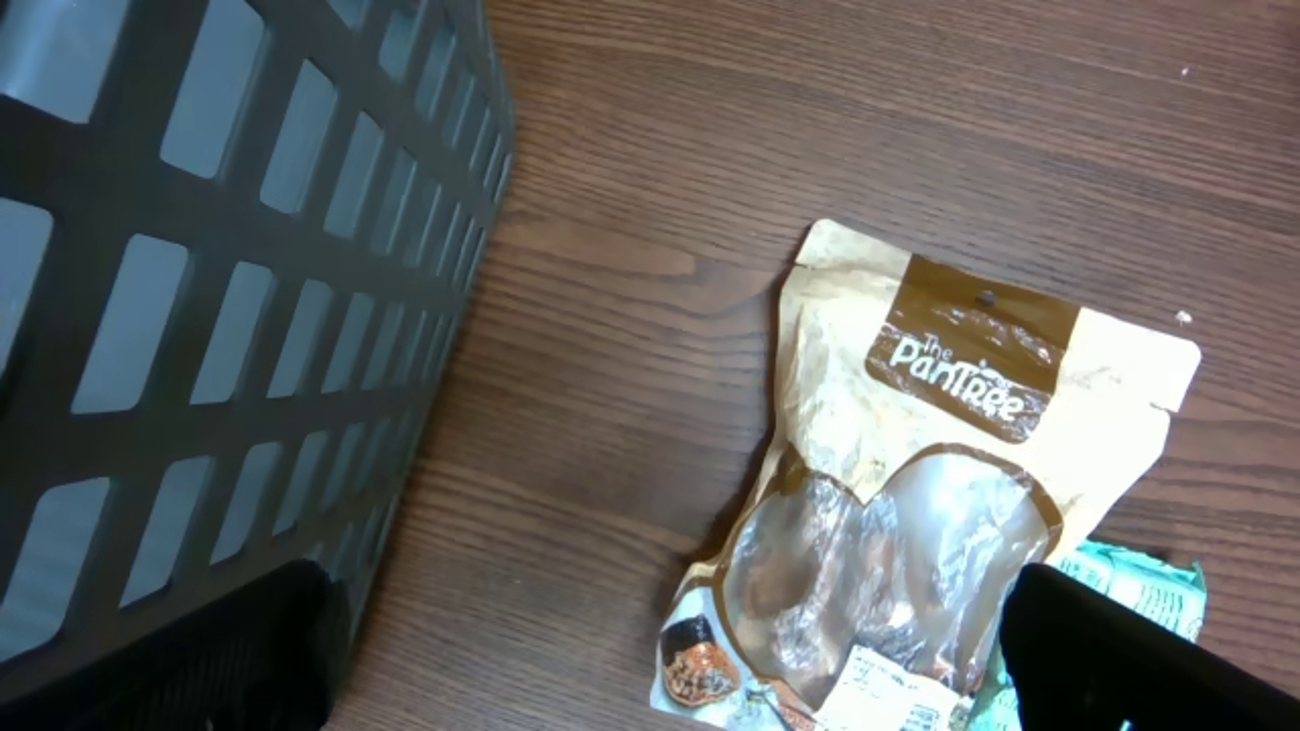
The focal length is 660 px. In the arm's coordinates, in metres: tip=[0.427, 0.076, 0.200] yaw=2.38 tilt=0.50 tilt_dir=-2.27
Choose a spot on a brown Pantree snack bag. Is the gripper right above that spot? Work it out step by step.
Brown Pantree snack bag: pixel (978, 403)
Going straight down, the gripper lands at: (663, 462)
Offset right in the image: about 0.125 m
Offset up in the image: about 0.028 m
Image right, in the arm's axes = (cos(yaw), sin(yaw)) = (cos(2.38), sin(2.38)) = (-0.724, 0.690)
Image up, in the arm's axes = (-sin(yaw), cos(yaw)) = (-0.690, -0.724)
Move = offset right * image right + offset up * image up = 0.125 * (-0.724, 0.690) + 0.028 * (-0.690, -0.724) = (-0.110, 0.066) m
New position = tip + move = (0.427, 0.076) + (-0.110, 0.066) = (0.317, 0.142) m
Distance to move = sqrt((-0.110)^2 + 0.066^2) = 0.128 m
Lined up (within 0.02 m)? 0.128 >= 0.02, so no
